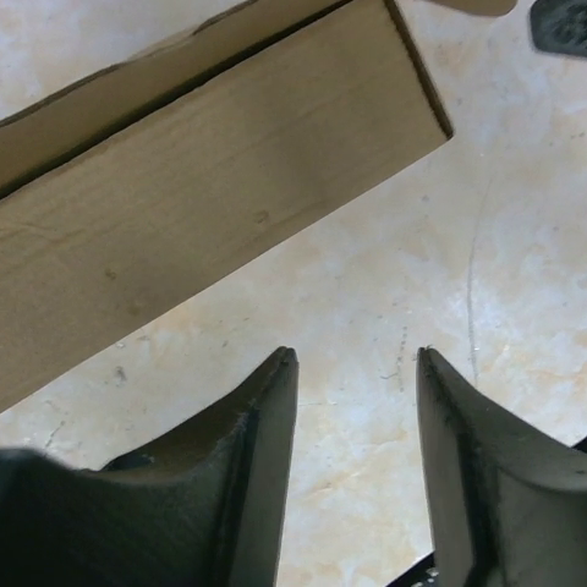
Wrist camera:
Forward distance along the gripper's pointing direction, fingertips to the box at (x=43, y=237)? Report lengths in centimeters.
about 2.1 cm

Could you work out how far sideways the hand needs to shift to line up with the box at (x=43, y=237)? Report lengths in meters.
0.084 m left

